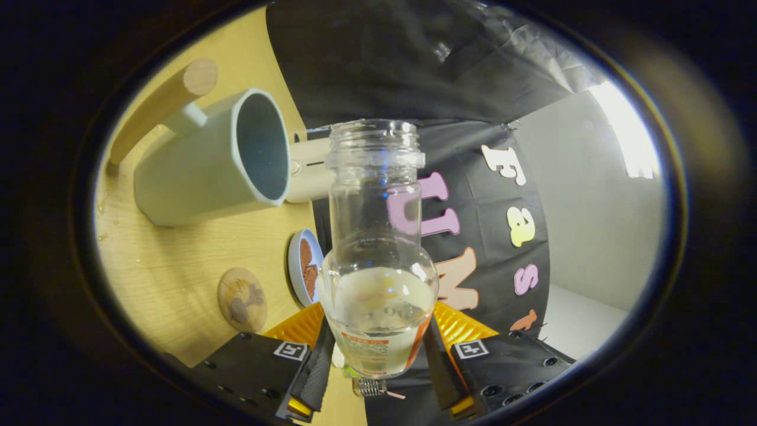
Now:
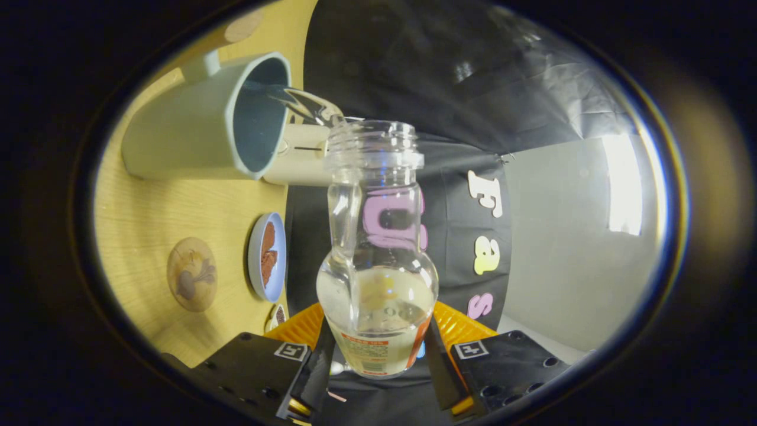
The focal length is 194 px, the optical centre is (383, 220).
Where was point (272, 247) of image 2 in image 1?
[311, 262]
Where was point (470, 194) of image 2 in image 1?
[489, 168]
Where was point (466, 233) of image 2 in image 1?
[496, 207]
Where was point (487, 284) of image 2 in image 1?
[528, 255]
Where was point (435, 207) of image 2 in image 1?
[459, 188]
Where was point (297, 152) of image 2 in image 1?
[310, 168]
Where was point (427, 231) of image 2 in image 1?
[456, 213]
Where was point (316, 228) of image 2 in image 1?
hidden
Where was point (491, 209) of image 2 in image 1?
[513, 178]
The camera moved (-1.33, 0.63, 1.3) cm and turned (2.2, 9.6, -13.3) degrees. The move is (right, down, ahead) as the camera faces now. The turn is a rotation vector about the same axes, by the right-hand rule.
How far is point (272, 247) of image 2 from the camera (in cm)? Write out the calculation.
Same point in image 1: (311, 262)
Lens distortion: too large to triangulate
Depth by eye ≈ 37.8 cm
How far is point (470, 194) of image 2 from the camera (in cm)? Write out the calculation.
Same point in image 1: (489, 168)
Lens distortion: too large to triangulate
Depth by eye ≈ 113.9 cm
